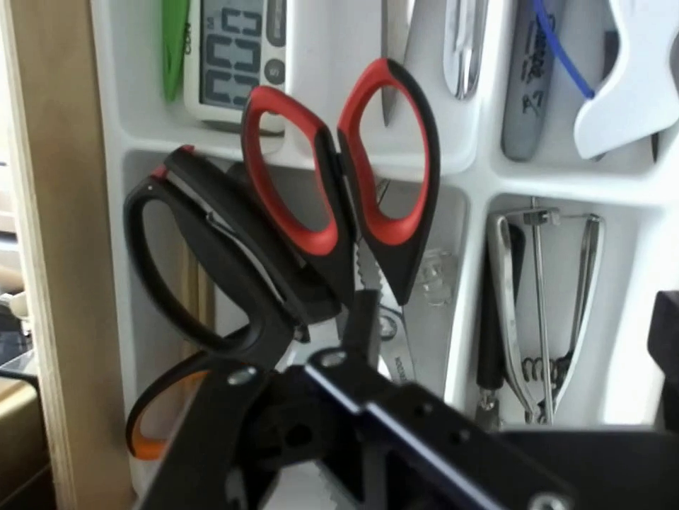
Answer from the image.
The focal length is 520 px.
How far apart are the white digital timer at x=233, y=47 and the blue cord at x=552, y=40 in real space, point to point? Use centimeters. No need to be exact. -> 16 cm
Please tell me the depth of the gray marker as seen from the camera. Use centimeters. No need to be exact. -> 25 cm
